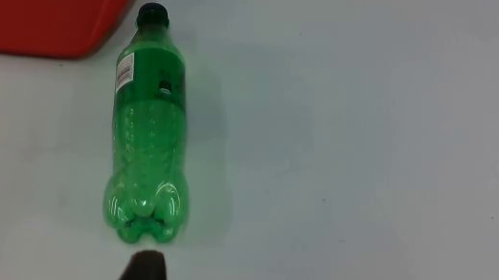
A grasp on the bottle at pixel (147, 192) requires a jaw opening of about 0.056 meters.
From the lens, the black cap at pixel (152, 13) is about 0.546 meters away.
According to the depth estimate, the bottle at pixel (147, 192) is 0.408 meters from the camera.
